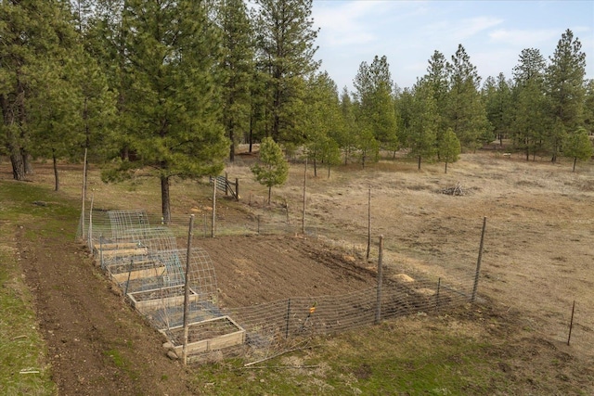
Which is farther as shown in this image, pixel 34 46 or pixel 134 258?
pixel 34 46

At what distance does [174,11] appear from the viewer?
18453mm

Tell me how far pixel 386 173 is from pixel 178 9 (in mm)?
30716

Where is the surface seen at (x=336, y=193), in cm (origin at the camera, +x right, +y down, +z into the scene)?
(350, -41, 3503)

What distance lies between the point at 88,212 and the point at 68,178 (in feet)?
37.4

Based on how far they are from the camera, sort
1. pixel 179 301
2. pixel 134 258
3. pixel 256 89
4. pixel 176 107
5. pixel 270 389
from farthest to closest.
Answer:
1. pixel 256 89
2. pixel 176 107
3. pixel 134 258
4. pixel 179 301
5. pixel 270 389

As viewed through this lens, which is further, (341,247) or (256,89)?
(256,89)

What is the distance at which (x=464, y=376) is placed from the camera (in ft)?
31.0

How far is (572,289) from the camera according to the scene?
611 inches

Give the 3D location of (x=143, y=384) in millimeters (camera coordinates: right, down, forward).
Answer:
(-3024, 3673, 7781)

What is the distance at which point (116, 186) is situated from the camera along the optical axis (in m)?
28.8

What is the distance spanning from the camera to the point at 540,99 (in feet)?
185

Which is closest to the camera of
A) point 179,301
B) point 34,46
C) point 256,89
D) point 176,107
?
point 179,301

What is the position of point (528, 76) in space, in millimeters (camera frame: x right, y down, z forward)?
(44783, -23513, 76438)

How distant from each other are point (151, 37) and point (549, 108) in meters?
56.8

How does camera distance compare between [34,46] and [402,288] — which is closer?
[402,288]

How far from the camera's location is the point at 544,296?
14781 mm

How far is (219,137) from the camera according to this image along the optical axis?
2050cm

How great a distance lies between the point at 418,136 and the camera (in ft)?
156

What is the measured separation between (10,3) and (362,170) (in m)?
34.7

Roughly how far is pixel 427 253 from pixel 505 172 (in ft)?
105

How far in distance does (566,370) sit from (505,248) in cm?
1271

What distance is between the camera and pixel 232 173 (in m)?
38.5
